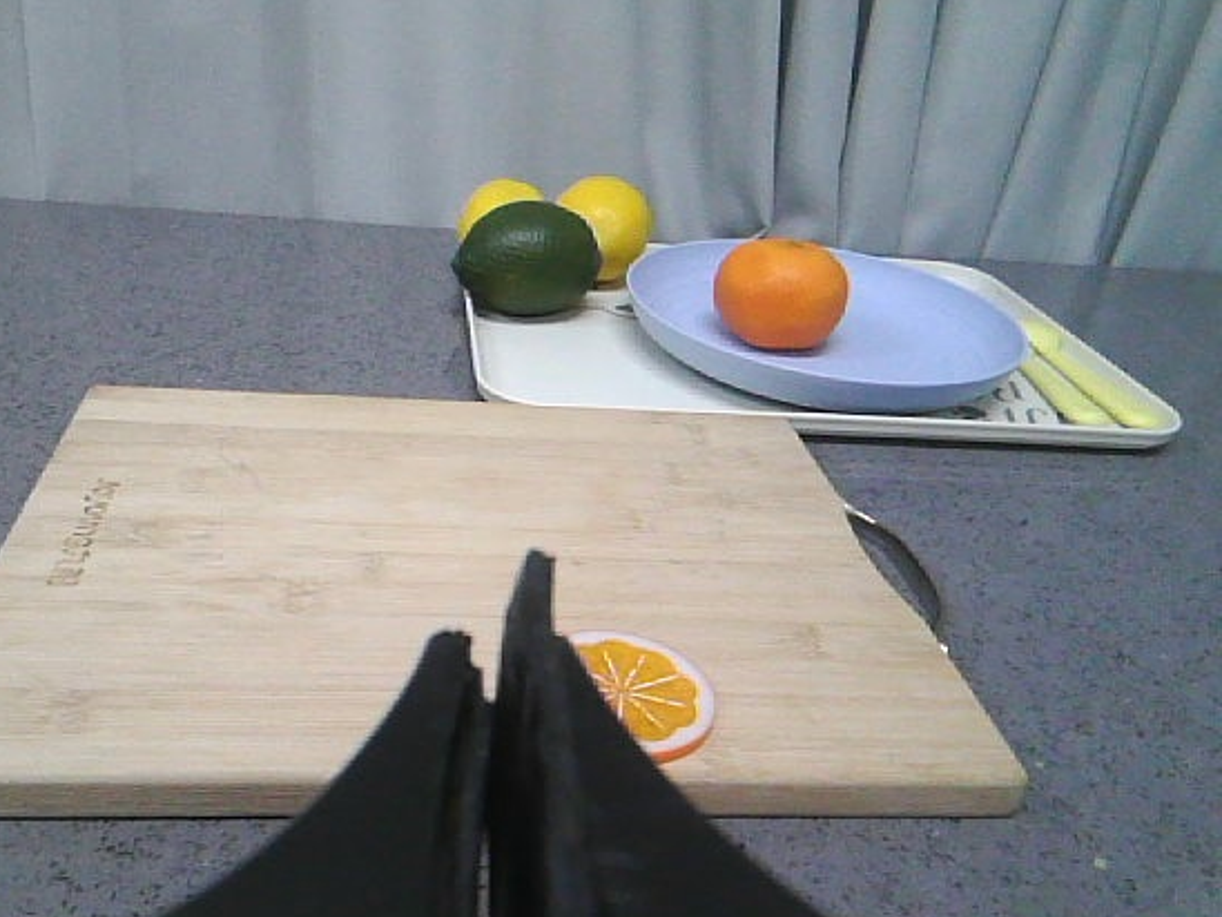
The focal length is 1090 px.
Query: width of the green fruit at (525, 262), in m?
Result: I'd say 0.085 meters.
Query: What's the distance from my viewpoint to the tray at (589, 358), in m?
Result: Close to 0.619 meters.
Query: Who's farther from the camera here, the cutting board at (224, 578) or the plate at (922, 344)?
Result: The plate lies farther out.
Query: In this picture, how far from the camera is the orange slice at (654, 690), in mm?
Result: Somewhere near 345 millimeters.
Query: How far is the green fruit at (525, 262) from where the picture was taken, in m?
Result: Approximately 0.623 meters.
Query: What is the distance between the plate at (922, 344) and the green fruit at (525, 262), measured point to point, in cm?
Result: Looks like 25.3 centimeters.
